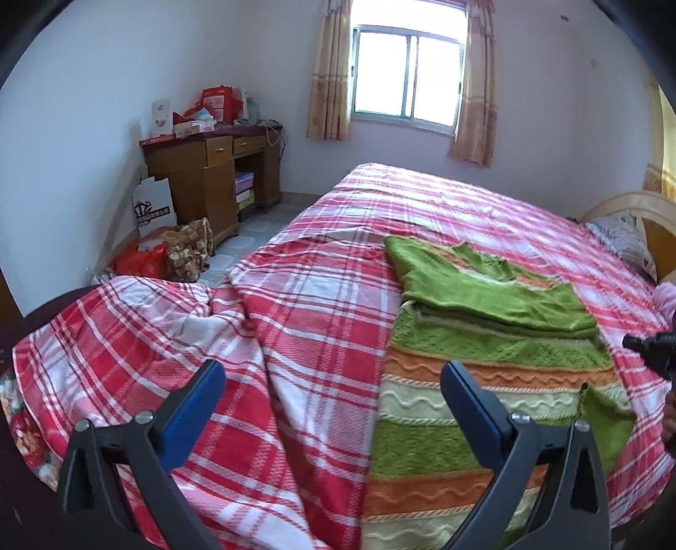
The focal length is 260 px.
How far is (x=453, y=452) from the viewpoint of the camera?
171 millimetres

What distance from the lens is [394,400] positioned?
0.679 ft

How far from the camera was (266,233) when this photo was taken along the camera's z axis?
180.5 centimetres

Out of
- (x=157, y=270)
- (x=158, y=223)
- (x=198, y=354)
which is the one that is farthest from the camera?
(x=158, y=223)

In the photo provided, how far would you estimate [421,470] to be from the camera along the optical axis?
6.37 inches

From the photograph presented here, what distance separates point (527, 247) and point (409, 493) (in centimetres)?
68.1

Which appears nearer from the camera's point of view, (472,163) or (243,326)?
(243,326)

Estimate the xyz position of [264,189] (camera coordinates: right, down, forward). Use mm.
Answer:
(-556, -848, 2056)

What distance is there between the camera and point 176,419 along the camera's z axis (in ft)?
0.212

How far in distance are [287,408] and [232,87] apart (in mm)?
2339

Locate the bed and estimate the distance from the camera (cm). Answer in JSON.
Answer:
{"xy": [321, 305], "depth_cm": 30.0}

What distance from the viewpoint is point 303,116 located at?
76.57 inches

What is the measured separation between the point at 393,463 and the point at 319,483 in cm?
6.0

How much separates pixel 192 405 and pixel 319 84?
2373 mm

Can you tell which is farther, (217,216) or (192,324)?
(217,216)

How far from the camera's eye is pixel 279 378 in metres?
0.212

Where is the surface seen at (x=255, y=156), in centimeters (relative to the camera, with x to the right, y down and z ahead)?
(-61.1, -108.5, 187.1)

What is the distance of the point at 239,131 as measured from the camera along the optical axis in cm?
146.0
